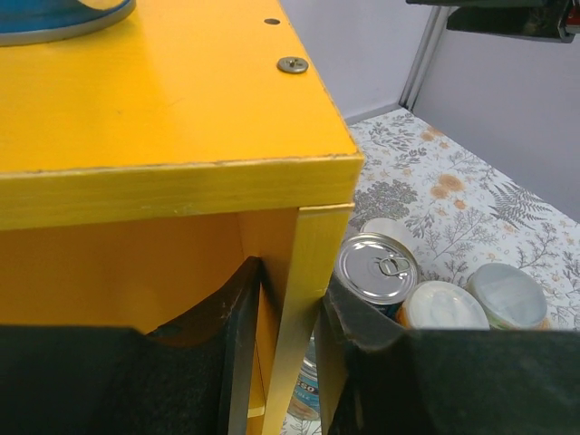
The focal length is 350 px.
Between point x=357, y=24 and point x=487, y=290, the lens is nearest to point x=487, y=290.
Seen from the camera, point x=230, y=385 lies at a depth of 73 mm.
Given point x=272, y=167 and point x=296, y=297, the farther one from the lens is point x=296, y=297.
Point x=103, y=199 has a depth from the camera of 61 mm.
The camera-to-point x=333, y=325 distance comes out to 81 mm.
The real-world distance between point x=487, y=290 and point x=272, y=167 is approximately 375 mm.
